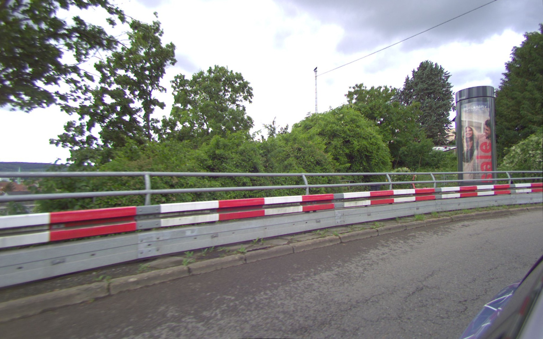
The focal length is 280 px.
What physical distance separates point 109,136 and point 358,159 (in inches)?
488

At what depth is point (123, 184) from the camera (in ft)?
19.7

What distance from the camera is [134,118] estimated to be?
40.5ft

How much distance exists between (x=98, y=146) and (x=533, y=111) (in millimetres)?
28752

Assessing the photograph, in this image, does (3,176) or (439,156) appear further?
(439,156)

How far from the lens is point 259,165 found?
27.4ft

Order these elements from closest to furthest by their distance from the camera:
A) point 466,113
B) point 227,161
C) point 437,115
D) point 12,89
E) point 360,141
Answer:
point 12,89 < point 227,161 < point 466,113 < point 360,141 < point 437,115

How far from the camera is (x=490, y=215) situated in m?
8.33

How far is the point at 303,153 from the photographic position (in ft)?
37.2

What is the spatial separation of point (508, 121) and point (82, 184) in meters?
28.9

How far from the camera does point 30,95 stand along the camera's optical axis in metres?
5.79

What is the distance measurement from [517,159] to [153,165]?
76.2 ft

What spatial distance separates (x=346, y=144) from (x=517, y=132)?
16.0 m

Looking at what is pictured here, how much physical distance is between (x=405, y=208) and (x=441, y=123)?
42.6 m

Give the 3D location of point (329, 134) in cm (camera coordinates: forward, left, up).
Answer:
(1531, -335, 169)

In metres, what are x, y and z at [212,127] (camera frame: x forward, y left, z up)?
(18.16, 3.57, 2.42)

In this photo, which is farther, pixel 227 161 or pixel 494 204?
pixel 494 204

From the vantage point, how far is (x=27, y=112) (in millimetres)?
7317

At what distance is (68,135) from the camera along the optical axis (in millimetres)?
12033

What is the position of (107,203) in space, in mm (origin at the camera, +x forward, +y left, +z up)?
(5524, 3165, -702)

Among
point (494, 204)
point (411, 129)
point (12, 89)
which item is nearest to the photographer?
point (12, 89)

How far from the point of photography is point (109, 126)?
13646 millimetres

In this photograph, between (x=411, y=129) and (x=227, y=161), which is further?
(x=411, y=129)
